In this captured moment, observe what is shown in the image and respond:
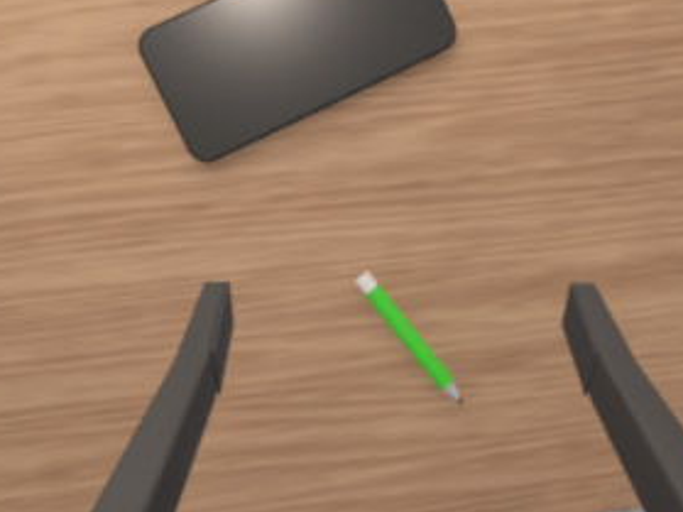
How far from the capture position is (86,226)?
415mm

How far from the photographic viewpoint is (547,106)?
425 millimetres

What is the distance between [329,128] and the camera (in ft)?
1.371

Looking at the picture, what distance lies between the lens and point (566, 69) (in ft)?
1.390

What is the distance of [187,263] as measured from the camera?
16.59 inches

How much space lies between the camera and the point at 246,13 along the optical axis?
399mm

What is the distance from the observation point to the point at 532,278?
437 mm

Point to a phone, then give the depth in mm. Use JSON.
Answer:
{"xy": [297, 40], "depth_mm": 402}

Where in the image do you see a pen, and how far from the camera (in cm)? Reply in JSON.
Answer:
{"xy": [407, 334], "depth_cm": 42.6}

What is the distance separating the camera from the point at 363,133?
42.0 centimetres
